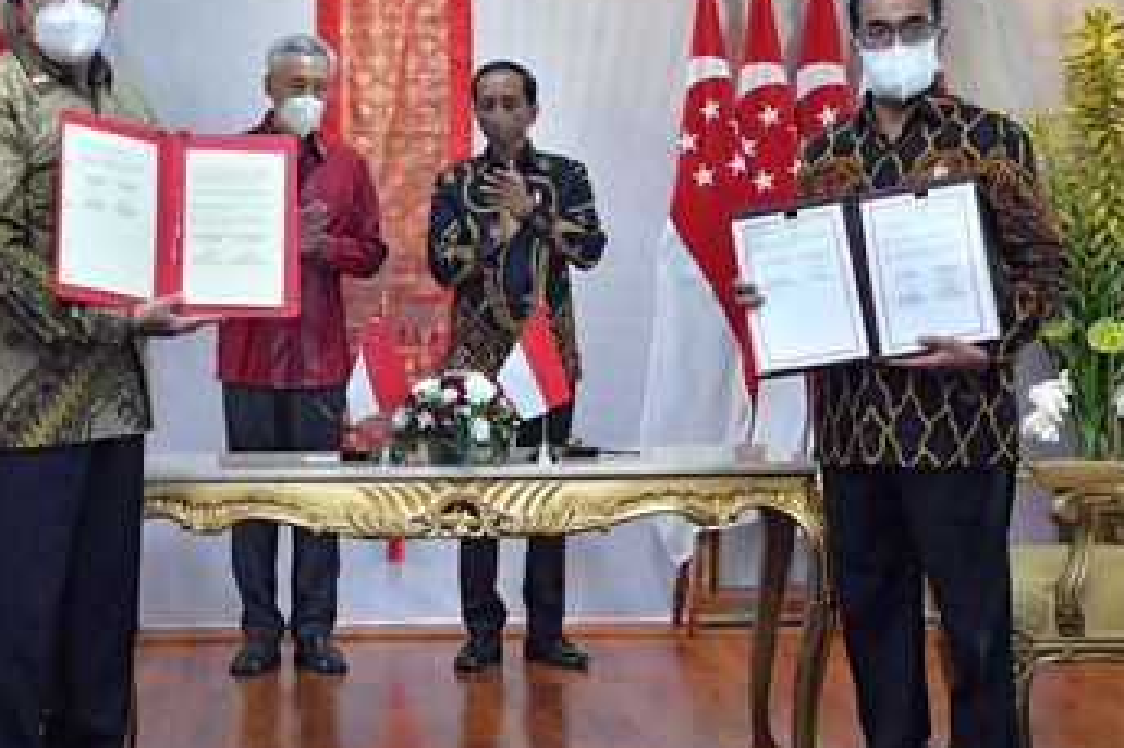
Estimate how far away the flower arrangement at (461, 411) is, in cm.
369.7
